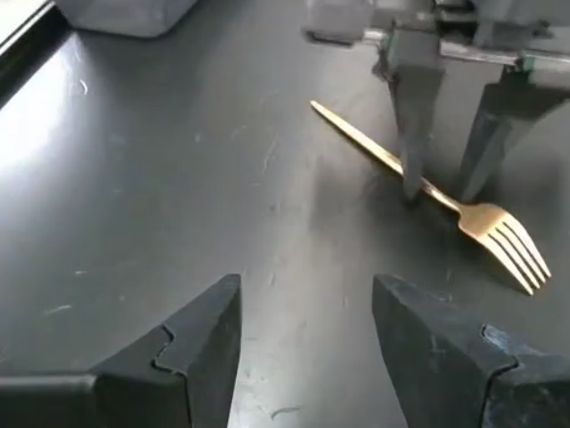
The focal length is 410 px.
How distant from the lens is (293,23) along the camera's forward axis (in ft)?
1.196

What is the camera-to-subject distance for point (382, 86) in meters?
0.304

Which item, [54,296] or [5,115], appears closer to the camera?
[54,296]

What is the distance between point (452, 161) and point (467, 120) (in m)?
0.039

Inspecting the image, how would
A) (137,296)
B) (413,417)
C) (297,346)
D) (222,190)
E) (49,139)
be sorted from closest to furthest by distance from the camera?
1. (413,417)
2. (297,346)
3. (137,296)
4. (222,190)
5. (49,139)

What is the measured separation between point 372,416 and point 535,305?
0.323ft

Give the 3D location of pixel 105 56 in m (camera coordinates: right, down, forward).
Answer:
(-0.166, -0.145, 0.367)

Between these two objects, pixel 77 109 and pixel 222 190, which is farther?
pixel 77 109

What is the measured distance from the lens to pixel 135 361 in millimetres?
60

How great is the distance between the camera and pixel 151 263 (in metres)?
0.237

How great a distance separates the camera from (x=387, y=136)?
276 mm

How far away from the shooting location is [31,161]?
0.299m

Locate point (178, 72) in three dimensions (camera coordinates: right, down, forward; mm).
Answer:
(-90, -120, 342)

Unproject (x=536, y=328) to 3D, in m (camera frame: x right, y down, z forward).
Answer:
(0.120, 0.055, 0.195)

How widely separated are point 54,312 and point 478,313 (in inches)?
9.03

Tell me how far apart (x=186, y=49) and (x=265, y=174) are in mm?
169

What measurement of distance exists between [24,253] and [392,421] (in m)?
0.236

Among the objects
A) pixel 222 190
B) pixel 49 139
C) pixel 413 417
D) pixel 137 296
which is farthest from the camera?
pixel 49 139

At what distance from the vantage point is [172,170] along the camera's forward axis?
0.278 m

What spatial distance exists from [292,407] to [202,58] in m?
0.289

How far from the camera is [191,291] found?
0.224 metres

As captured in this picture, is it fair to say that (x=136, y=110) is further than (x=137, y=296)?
Yes

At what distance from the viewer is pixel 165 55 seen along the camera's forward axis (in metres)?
0.359
